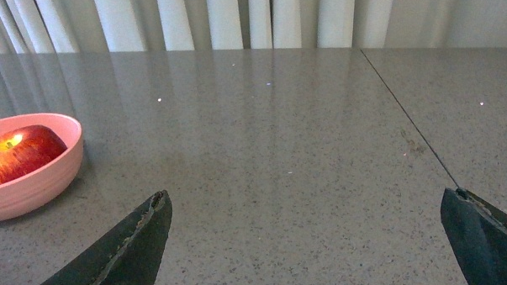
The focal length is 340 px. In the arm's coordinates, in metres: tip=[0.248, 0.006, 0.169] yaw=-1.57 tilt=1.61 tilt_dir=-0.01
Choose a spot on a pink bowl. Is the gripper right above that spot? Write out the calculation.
Pink bowl: pixel (23, 194)
Going straight down, the gripper lands: below the picture
Gap right in the picture ≈ -0.214 m
Gap up in the picture ≈ 0.135 m
Picture right, in the arm's axes = (cos(yaw), sin(yaw)) = (cos(-1.57), sin(-1.57)) = (0.001, -1.000)
Picture up, in the arm's axes = (-sin(yaw), cos(yaw)) = (1.000, 0.001)
Move = gap right × picture right + gap up × picture up = -0.214 × (0.001, -1.000) + 0.135 × (1.000, 0.001) = (0.135, 0.214) m
Goal = tip + move = (0.248, 0.006) + (0.135, 0.214) = (0.383, 0.220) m
Distance to move = √(0.135² + 0.214²) = 0.253 m
Lined up (within 0.02 m)? 0.253 ≥ 0.02, so no
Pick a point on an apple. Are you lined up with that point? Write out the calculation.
Apple: pixel (29, 147)
Going straight down, the gripper lands: below the picture
Gap right in the picture ≈ -0.234 m
Gap up in the picture ≈ 0.182 m
Picture right, in the arm's axes = (cos(yaw), sin(yaw)) = (cos(-1.57), sin(-1.57)) = (0.001, -1.000)
Picture up, in the arm's axes = (-sin(yaw), cos(yaw)) = (1.000, 0.001)
Move = gap right × picture right + gap up × picture up = -0.234 × (0.001, -1.000) + 0.182 × (1.000, 0.001) = (0.182, 0.234) m
Goal = tip + move = (0.248, 0.006) + (0.182, 0.234) = (0.430, 0.240) m
Distance to move = √(0.182² + 0.234²) = 0.296 m
Lined up (within 0.02 m)? 0.296 ≥ 0.02, so no
